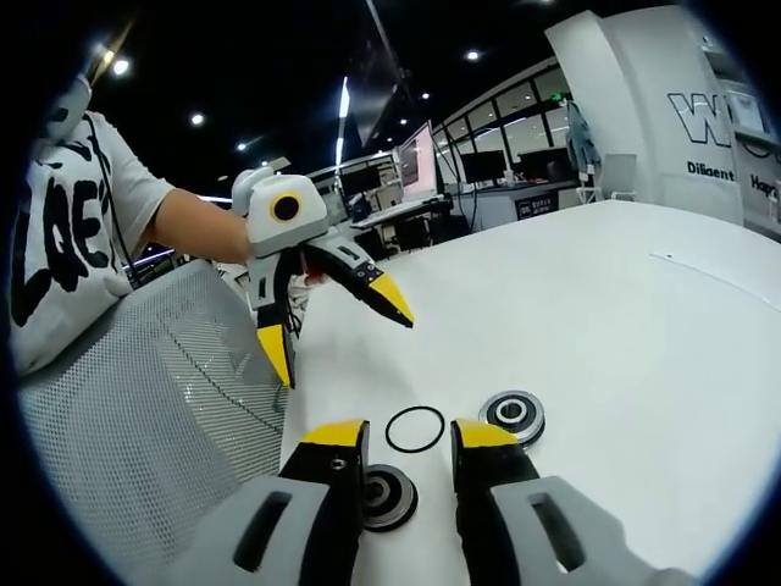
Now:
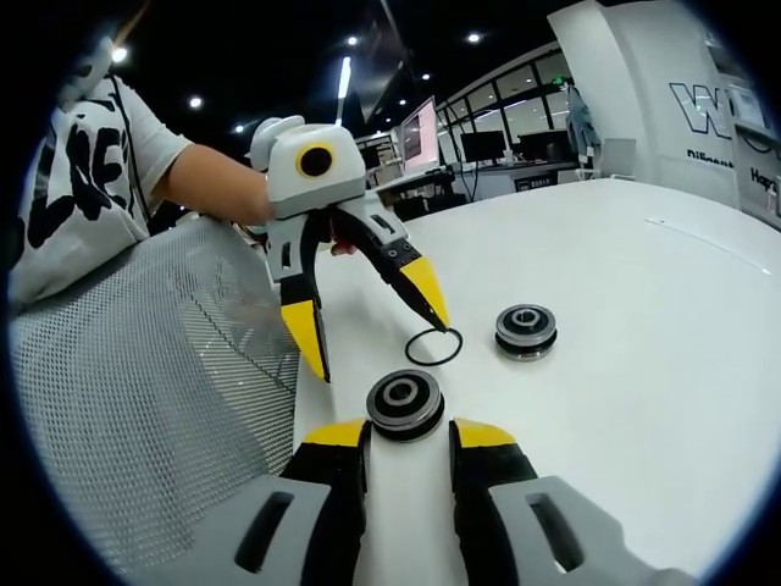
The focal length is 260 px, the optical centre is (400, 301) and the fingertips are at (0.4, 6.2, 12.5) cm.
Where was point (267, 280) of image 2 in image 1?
[248, 313]
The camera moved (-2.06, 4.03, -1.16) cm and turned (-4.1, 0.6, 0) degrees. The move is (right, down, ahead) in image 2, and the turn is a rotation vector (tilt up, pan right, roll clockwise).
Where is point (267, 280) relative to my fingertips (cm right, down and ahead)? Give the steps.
Same point in image 1: (248, 313)
Lens distortion: too large to triangulate
Estimated depth ~ 30.3 cm
Right of the camera ~ -17.0 cm
Down from the camera ~ -2.8 cm
From the fingertips = (right, down, depth) - fingertips = (-17.0, -2.8, 30.3) - (0.4, 6.2, 12.5) = (-17.4, -9.0, 17.8) cm
Between the fingers? no
